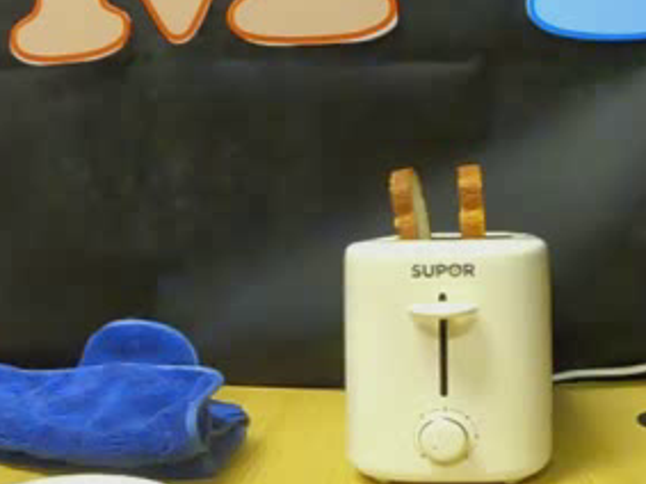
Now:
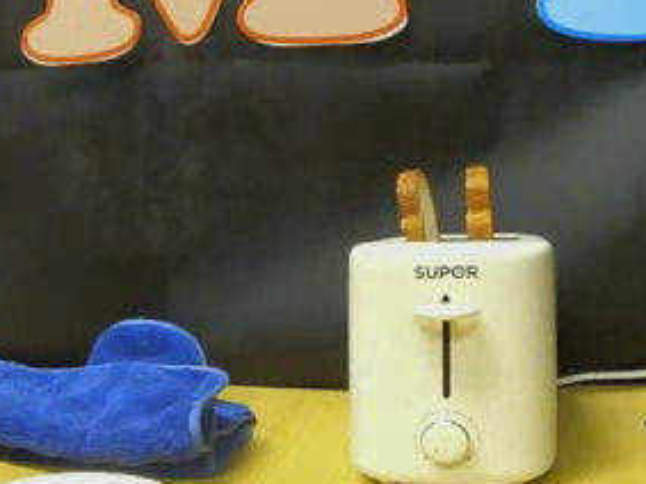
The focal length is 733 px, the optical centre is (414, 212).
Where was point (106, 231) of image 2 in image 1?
[95, 231]
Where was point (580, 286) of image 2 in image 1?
[572, 284]
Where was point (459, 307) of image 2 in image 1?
[456, 305]
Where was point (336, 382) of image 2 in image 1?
[331, 381]
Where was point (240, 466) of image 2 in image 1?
[236, 467]
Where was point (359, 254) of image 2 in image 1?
[354, 253]
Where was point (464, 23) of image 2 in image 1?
[454, 22]
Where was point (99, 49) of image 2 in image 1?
[88, 48]
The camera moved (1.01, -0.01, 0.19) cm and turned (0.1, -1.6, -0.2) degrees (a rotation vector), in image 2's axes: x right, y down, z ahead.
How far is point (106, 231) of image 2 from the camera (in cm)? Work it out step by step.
Same point in image 1: (95, 231)
Lens distortion: too large to triangulate
Depth: about 70.1 cm
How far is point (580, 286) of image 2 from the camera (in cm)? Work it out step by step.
Same point in image 1: (572, 284)
Lens distortion: too large to triangulate
Depth: about 65.5 cm
